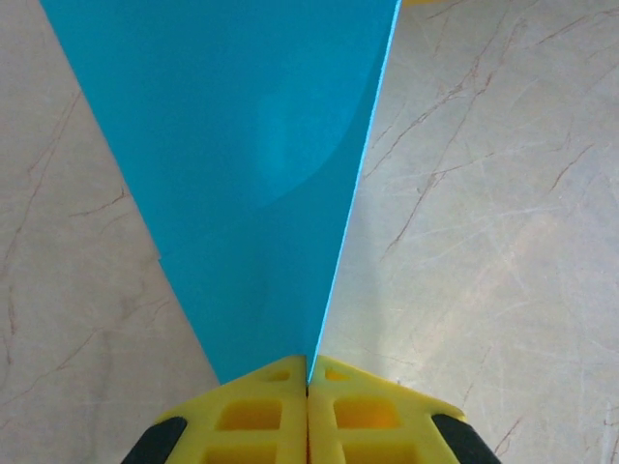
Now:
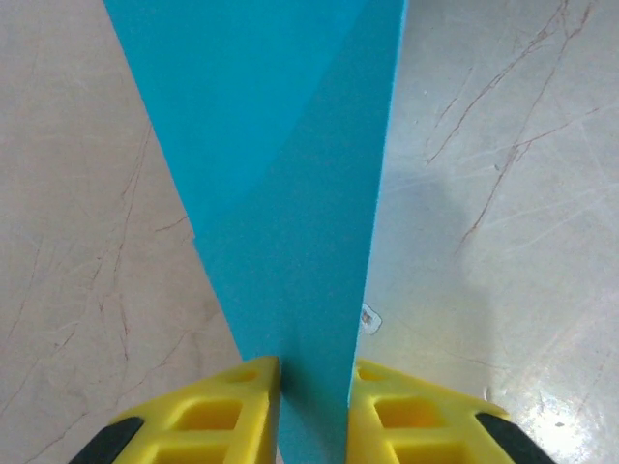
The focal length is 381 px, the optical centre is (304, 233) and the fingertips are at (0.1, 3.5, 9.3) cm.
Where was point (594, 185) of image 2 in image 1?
[487, 213]
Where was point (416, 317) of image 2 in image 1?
[343, 318]
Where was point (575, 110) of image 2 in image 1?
[478, 152]
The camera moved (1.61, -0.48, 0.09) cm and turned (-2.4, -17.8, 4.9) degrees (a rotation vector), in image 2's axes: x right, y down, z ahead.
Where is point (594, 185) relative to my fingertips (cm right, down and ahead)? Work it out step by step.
In image 1: (487, 213)
Lens distortion: small
Corrected for the turn = (487, 213) rotated by (2.4, 17.8, -4.9) degrees = (662, 165)
Shift in x = 662 - 594 = 68 px
Pixels from centre = 662 - 304 = 358 px
Depth = (focal length × move right - pixels from centre × move ahead) / shift = (381 × 1.61 - 358 × 0.09) / 68 = (613.41 - 32.22) / 68 = 581.19 / 68 = 8.5 cm
Right of the camera = (x - centre x) × depth / focal length = (594 - 304) × 8.5 / 381 = 6.5 cm
Down from the camera = (y - centre y) × depth / focal length = (185 - 233) × 8.5 / 381 = -1.1 cm
Offset = (right, down, depth) - fingertips = (6.5, -1.1, 8.5) - (0.1, 3.5, 9.3) = (6.4, -4.6, -0.8) cm
If I closed now, would that point be between the fingertips? no
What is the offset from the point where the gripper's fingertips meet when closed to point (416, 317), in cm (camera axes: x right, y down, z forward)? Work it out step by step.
In image 1: (343, 318)
Lens distortion: small
Corrected for the turn = (343, 318) rotated by (2.4, 17.8, -4.9) degrees = (477, 299)
Shift in x = 477 - 416 = 61 px
Pixels from centre = 477 - 304 = 173 px
Depth = (focal length × move right - pixels from centre × move ahead) / shift = (381 × 1.61 - 173 × 0.09) / 61 = (613.41 - 15.57) / 61 = 597.84 / 61 = 9.8 cm
Right of the camera = (x - centre x) × depth / focal length = (416 - 304) × 9.8 / 381 = 2.9 cm
Down from the camera = (y - centre y) × depth / focal length = (317 - 233) × 9.8 / 381 = 2.2 cm
Offset = (right, down, depth) - fingertips = (2.9, 2.2, 9.8) - (0.1, 3.5, 9.3) = (2.8, -1.3, 0.5) cm
If I closed now, would that point be between the fingertips? maybe
